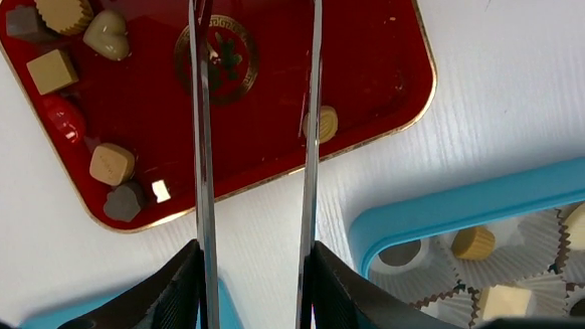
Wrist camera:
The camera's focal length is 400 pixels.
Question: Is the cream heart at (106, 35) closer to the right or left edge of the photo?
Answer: Left.

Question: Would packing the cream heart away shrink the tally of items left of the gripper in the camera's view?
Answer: Yes.

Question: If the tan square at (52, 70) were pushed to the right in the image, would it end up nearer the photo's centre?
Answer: Yes.

